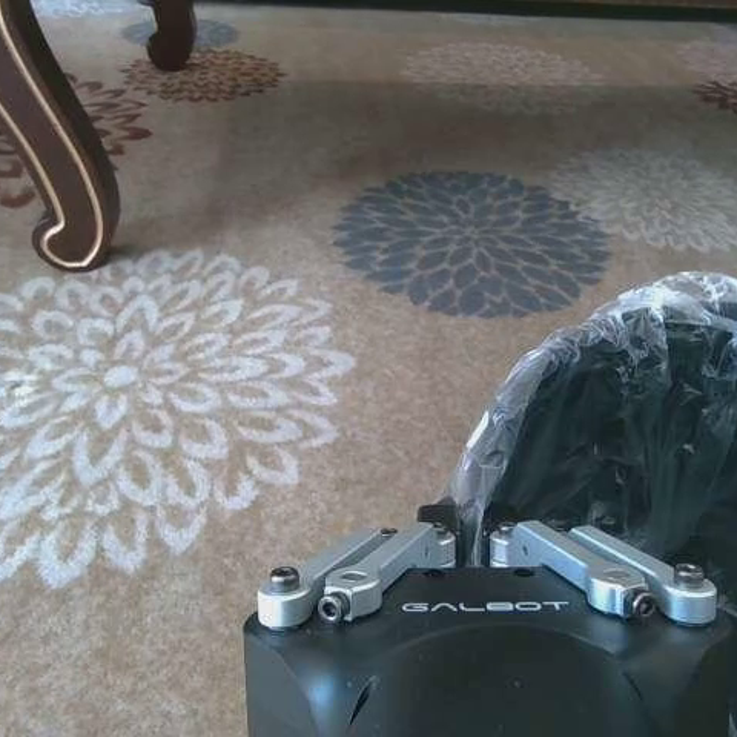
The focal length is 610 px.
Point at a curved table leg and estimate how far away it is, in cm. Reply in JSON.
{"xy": [171, 46], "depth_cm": 118.5}
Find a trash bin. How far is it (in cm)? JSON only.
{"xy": [727, 421], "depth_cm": 22.7}
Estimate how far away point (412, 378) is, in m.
0.63
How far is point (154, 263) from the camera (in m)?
0.74
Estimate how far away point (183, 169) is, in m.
0.92
